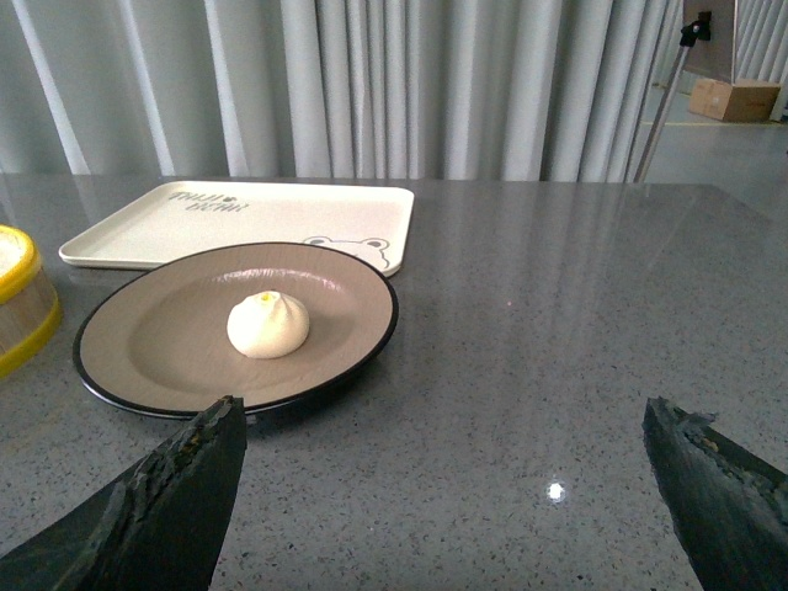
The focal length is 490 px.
Q1. Does the taupe plate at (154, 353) appear on the left or right relative to the tool tip?
A) left
B) right
A1. A)

Q2. How far must the jaws travel forward to reach the level of the taupe plate?
A) 20 cm
B) 13 cm
C) 53 cm
D) 33 cm
A2. A)

